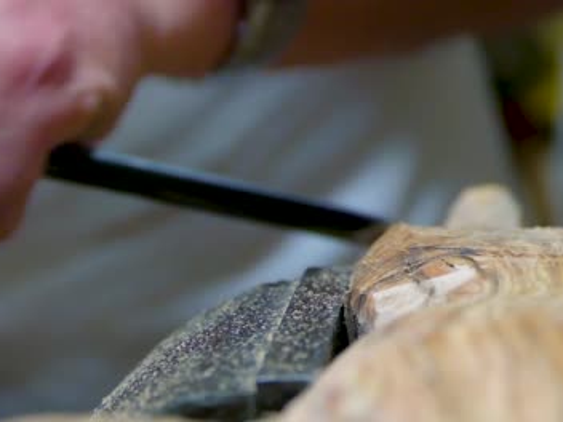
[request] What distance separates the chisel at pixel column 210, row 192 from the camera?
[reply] Close to 65.9 cm.
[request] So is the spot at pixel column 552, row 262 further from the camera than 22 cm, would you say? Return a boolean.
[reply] True
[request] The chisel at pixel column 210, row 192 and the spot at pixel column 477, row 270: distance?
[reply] It comes to 21.3 cm.
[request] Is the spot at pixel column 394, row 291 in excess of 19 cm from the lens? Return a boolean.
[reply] True
